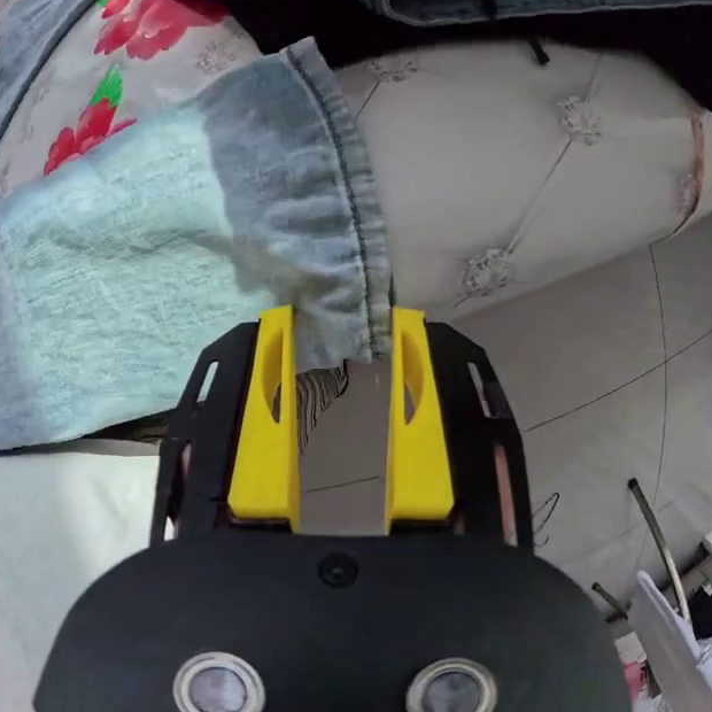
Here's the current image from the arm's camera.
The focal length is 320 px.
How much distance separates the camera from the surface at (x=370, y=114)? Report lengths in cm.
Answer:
The surface at (x=370, y=114) has a depth from the camera of 15 cm.
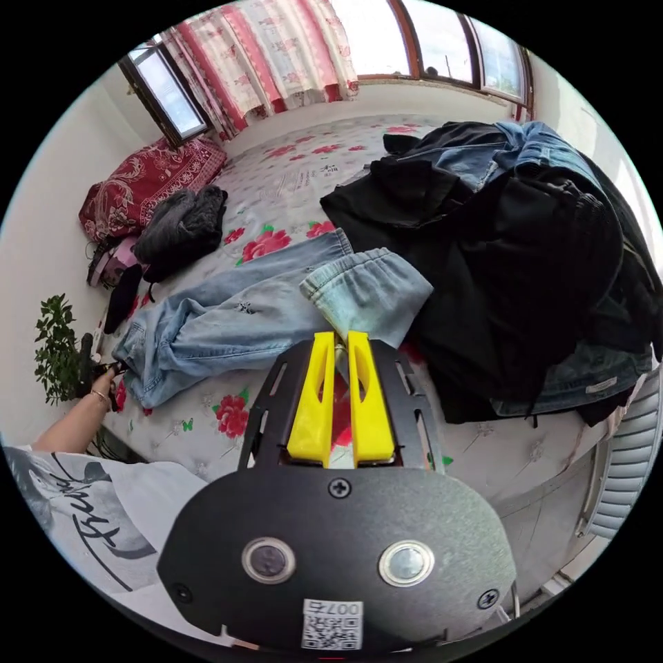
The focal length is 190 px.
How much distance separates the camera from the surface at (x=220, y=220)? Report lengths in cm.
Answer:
The surface at (x=220, y=220) has a depth from the camera of 61 cm.
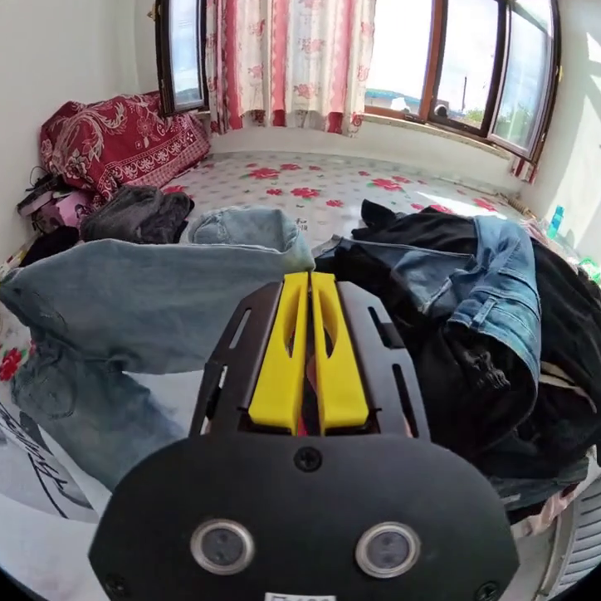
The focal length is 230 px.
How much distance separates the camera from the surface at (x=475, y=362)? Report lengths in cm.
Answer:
The surface at (x=475, y=362) has a depth from the camera of 24 cm.
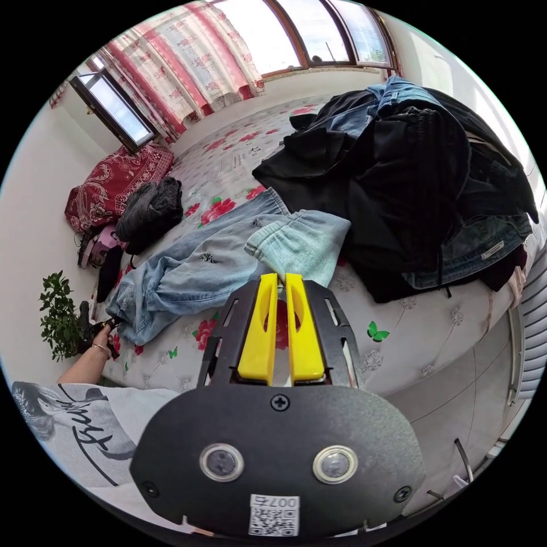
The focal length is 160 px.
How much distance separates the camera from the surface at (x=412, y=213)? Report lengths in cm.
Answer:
The surface at (x=412, y=213) has a depth from the camera of 20 cm.
